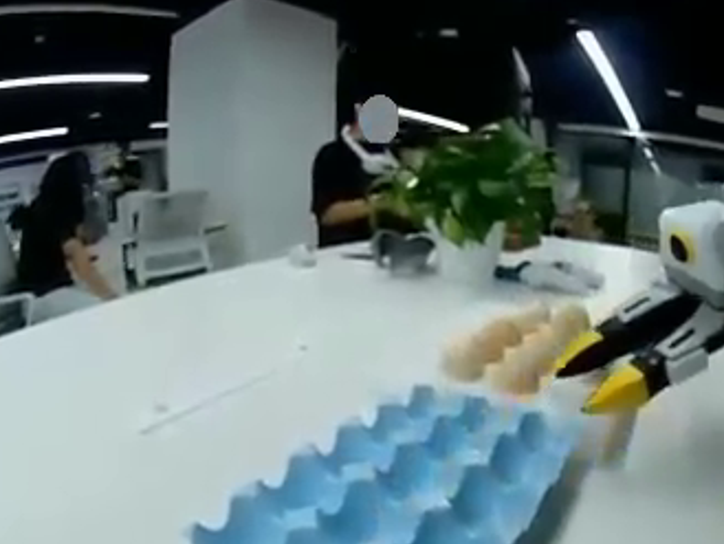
Is the blue egg tray seen at (386,501) nearer than 51 cm to the camera or not? Answer yes or no.
Yes.

Estimate depth: the surface at (335,346). Answer in cm. Digits only.
57.1

Give the range difference of the surface at (174,269) relative to the surface at (124,329). Answer in cm. Digits only.
205.0

depth from camera for the surface at (56,93)
Answer in cm. Digits only.
455.7

depth check: the surface at (573,80) vs the surface at (480,397), which is farther
surface at (573,80)

For this image, determine the depth of the surface at (652,335). Answer in cm. Digits only.
32.2

Based on this photo, what's the distance between the blue egg tray seen at (386,501) and the surface at (174,269), in cm? Digits only.
277.3

